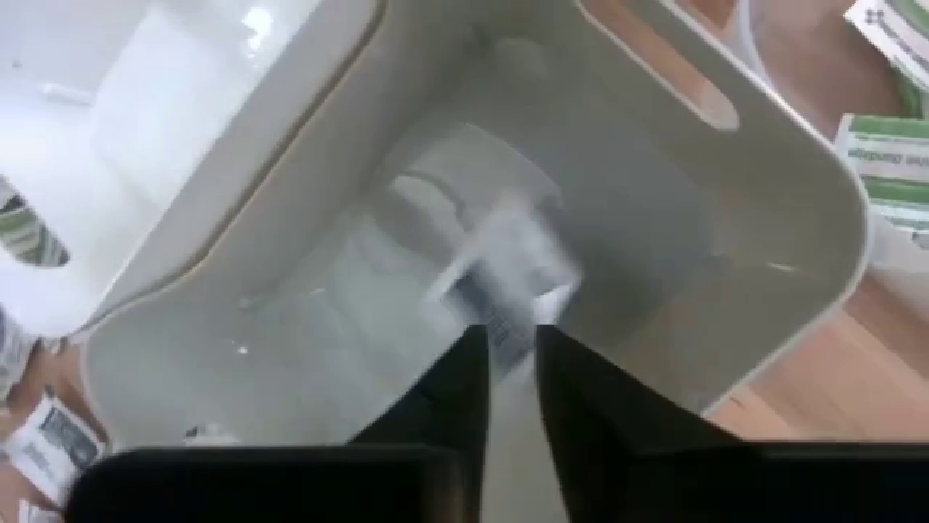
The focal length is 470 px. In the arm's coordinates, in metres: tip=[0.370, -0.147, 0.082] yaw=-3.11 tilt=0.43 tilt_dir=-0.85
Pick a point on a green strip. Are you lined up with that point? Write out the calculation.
Green strip: pixel (894, 130)
Where the gripper would land: (558, 301)
Gap right in the image ~ 0.108 m
Gap up in the image ~ 0.060 m
Image right, in the arm's axes = (cos(yaw), sin(yaw)) = (cos(-3.11), sin(-3.11)) = (-1.000, -0.032)
Image up, in the arm's axes = (-sin(yaw), cos(yaw)) = (0.032, -1.000)
Move = gap right * image right + gap up * image up = 0.108 * (-1.000, -0.032) + 0.060 * (0.032, -1.000) = (-0.106, -0.063) m
New position = tip + move = (0.370, -0.147) + (-0.106, -0.063) = (0.264, -0.210) m
Length of the move = sqrt((-0.106)**2 + (-0.063)**2) = 0.123 m
Lined up (within 0.02 m)? 0.123 >= 0.02, so no
